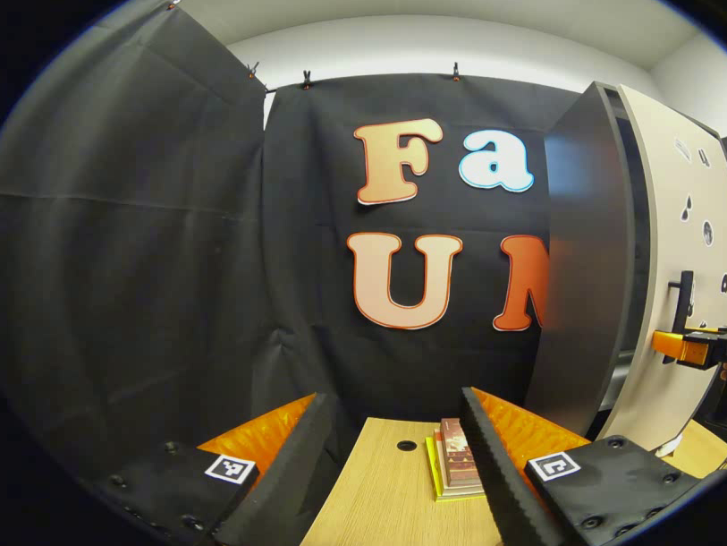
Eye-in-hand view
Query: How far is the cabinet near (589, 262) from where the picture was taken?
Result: 15.4 in
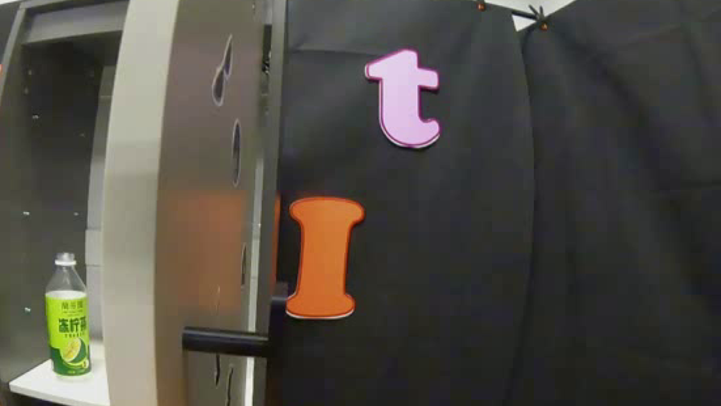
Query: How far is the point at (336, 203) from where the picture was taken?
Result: 40.6 in
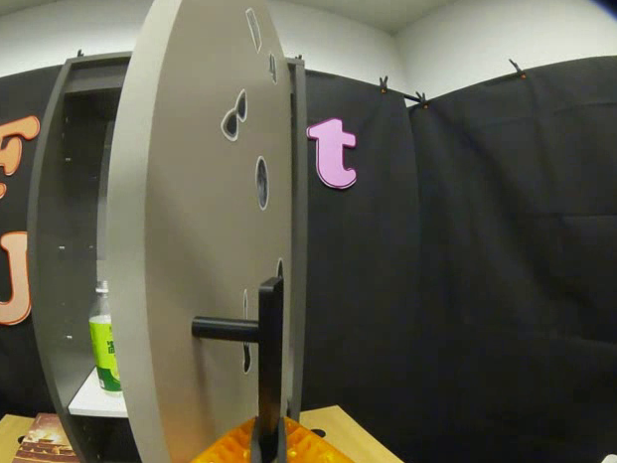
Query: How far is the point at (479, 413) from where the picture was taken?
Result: 25.6 in
